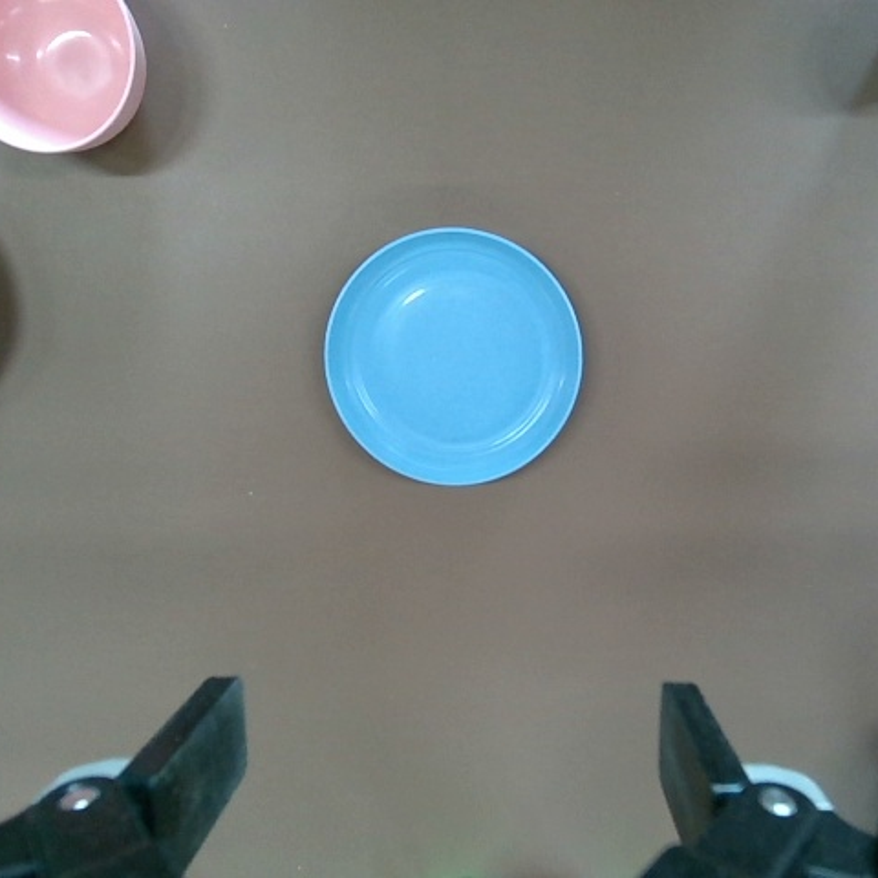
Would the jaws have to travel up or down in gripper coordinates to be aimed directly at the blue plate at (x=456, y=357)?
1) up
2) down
1
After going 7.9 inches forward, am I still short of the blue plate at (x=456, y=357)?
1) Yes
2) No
1
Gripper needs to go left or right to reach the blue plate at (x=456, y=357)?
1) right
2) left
2
